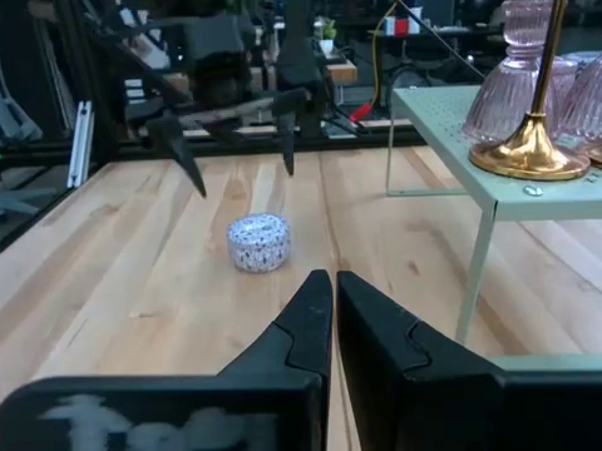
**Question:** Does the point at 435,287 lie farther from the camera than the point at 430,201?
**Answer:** No

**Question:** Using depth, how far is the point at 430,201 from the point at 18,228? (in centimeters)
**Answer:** Straight line: 51.6 cm.

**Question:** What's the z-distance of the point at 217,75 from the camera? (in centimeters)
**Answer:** 34.6 cm, roughly.

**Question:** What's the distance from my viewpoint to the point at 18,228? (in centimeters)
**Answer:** Depth: 50.3 cm.

